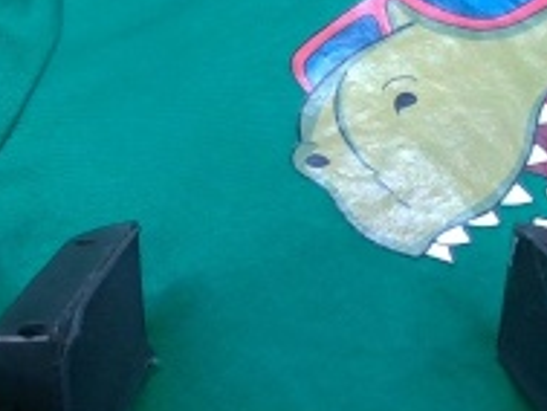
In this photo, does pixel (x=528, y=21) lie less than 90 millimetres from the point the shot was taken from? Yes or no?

No.

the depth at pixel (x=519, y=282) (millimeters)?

87 millimetres.

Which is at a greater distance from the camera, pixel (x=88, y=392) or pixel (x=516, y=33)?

Pixel (x=516, y=33).

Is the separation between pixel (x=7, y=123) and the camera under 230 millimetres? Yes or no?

Yes.

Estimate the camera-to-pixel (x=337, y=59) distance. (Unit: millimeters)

136 millimetres.

